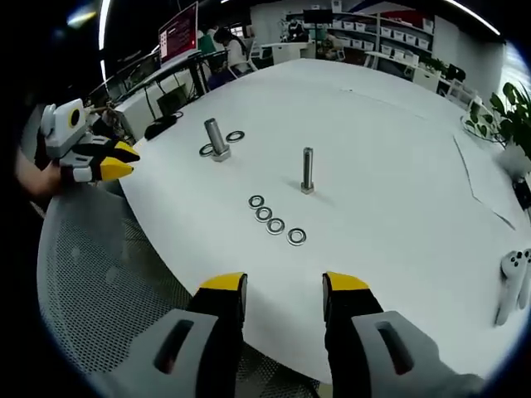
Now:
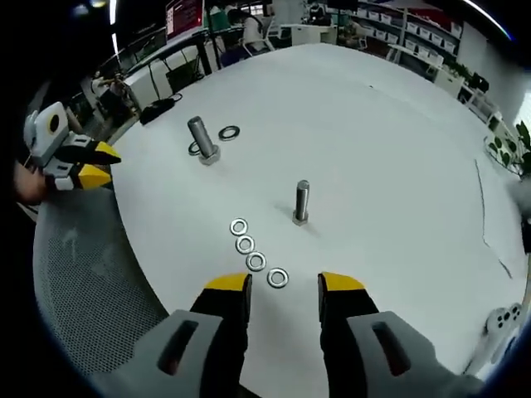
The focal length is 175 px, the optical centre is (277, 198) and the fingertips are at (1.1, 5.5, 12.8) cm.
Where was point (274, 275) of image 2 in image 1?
[293, 234]
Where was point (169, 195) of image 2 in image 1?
[187, 188]
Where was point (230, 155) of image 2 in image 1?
[239, 153]
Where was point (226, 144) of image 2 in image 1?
[234, 145]
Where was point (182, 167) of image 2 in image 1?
[197, 165]
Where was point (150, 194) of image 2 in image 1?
[167, 190]
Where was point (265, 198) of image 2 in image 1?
[274, 178]
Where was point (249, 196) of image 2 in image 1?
[261, 179]
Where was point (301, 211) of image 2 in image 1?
[308, 177]
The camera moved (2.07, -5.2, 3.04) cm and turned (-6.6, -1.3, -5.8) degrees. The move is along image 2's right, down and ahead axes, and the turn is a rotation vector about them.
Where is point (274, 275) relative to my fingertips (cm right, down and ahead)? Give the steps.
Match in image 1: (293, 234)
Lens distortion: small
Corrected for the turn = (293, 234) rotated by (6.6, 1.3, 5.8) degrees = (294, 215)
Shift in y = 215 − 275 = -60 px
Pixels from centre = 215 − 198 = 17 px
Depth = (focal length × move down − pixels from centre × move ahead) / shift = (175 × (-5.2) − 17 × 3.04) / (-60) = (-910 − 51.68) / (-60) = -961.68 / (-60) = 16.0 cm
Right of the camera ≈ -0.3 cm
Down from the camera ≈ 7.6 cm
From the fingertips = (right, down, depth) − fingertips = (-0.3, 7.6, 16.0) − (1.1, 5.5, 12.8) = (-1.4, 2.1, 3.2) cm
Is that point where the fingertips would close? no
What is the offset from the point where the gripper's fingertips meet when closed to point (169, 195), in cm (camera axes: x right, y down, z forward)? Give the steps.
Match in image 1: (187, 188)
Lens distortion: noticeable, but triangulation still works here
Corrected for the turn = (187, 188) rotated by (6.6, 1.3, 5.8) degrees = (193, 159)
Shift in y = 159 − 195 = -36 px
Pixels from centre = 159 − 198 = -39 px
Depth = (focal length × move down − pixels from centre × move ahead) / shift = (175 × (-5.2) − (-39) × 3.04) / (-36) = (-910 − (-118.56)) / (-36) = -791.44 / (-36) = 22.0 cm
Right of the camera ≈ -15.6 cm
Down from the camera ≈ -0.4 cm
From the fingertips = (right, down, depth) − fingertips = (-15.6, -0.4, 22.0) − (1.1, 5.5, 12.8) = (-16.7, -5.9, 9.2) cm
Is that point where the fingertips would close? no
